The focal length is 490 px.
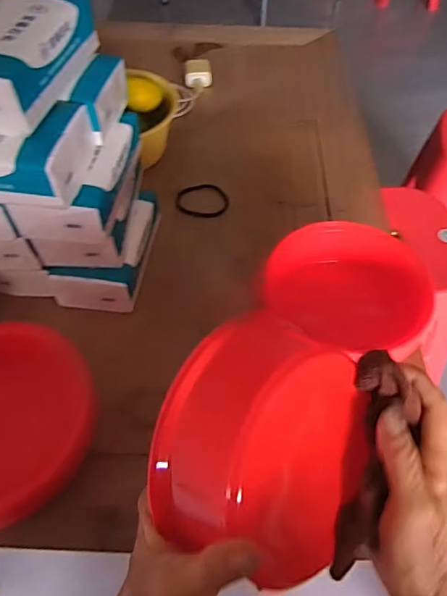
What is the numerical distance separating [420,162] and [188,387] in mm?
1224

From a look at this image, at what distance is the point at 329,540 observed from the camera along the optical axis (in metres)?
0.316

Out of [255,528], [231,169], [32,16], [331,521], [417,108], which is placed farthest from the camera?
[417,108]

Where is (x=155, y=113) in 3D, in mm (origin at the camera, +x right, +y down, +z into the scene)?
(-104, -287, 724)

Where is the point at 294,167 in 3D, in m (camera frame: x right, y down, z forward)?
(0.110, -0.205, 0.732)

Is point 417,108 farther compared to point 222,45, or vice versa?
point 417,108

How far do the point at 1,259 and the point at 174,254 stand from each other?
0.669ft

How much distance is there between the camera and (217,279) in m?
0.612

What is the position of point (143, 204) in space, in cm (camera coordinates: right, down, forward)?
(-10.0, -12.0, 60.1)

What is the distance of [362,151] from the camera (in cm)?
75.6

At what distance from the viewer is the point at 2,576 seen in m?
1.201

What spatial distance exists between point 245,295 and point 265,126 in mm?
360

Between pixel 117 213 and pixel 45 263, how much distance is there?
0.337 ft

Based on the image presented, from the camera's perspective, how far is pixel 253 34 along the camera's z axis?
3.255 feet

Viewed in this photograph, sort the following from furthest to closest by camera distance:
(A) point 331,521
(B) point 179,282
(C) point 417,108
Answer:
(C) point 417,108
(B) point 179,282
(A) point 331,521

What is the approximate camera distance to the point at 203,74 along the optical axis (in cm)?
85.4

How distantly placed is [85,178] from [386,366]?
315 millimetres

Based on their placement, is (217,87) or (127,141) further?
(217,87)

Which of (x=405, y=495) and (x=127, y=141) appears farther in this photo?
(x=127, y=141)

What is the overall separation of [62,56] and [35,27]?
0.112 ft

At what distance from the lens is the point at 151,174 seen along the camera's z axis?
719mm

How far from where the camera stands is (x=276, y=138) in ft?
2.559

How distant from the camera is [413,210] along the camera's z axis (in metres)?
0.956
